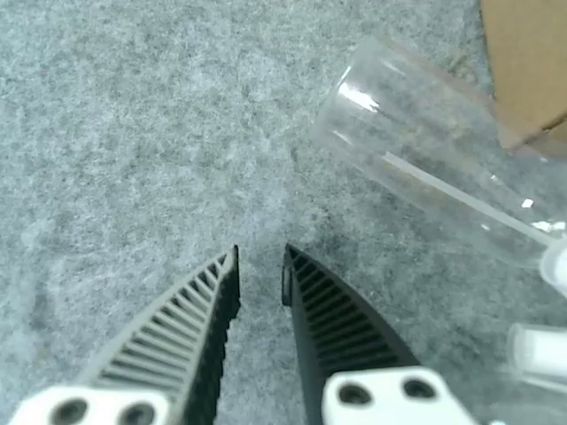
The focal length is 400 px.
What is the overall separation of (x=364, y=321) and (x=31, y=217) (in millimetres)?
165

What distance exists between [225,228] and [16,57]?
142mm

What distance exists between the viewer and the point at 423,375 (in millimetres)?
76

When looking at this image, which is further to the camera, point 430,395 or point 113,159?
point 113,159

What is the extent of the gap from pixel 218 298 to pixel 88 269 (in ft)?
0.32

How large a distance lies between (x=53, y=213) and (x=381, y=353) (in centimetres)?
16.6

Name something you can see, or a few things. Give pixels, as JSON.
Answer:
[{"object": "bottle", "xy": [425, 178]}]

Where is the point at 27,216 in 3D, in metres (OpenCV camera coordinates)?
(-0.119, 0.000, 0.187)

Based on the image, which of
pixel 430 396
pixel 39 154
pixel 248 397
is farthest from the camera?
pixel 39 154

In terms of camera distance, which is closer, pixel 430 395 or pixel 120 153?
pixel 430 395

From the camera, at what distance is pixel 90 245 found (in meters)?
0.18

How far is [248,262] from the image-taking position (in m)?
0.18

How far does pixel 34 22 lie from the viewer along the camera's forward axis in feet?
0.69

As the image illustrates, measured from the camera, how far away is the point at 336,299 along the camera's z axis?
107 mm

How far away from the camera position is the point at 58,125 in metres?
0.20

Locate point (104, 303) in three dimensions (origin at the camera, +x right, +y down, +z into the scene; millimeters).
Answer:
(-77, 38, 175)

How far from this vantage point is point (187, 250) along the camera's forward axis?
181 millimetres

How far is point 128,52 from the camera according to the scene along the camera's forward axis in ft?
0.67
